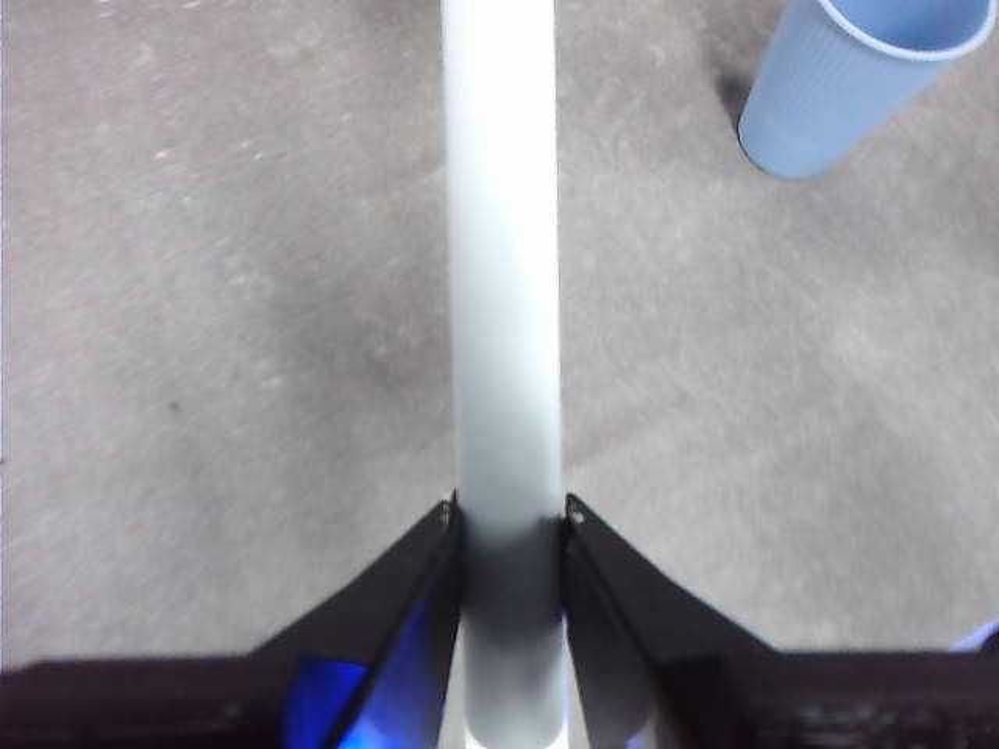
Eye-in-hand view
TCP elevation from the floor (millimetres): 185
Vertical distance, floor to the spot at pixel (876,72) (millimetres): 95
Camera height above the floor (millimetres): 318
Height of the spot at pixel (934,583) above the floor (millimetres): 0
